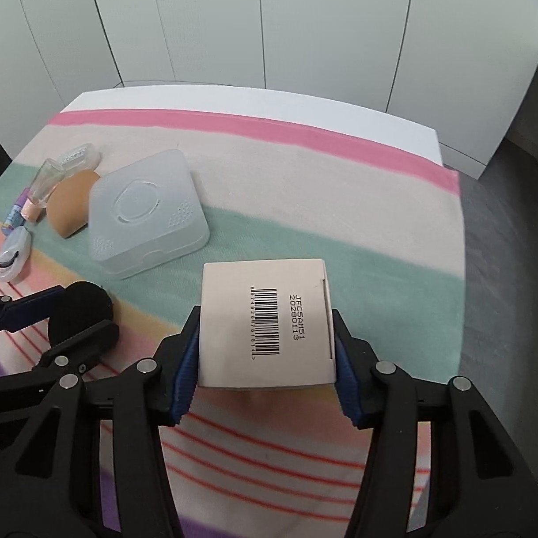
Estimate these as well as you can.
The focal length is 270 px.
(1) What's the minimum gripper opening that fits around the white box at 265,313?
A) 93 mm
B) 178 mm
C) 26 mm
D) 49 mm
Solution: D) 49 mm
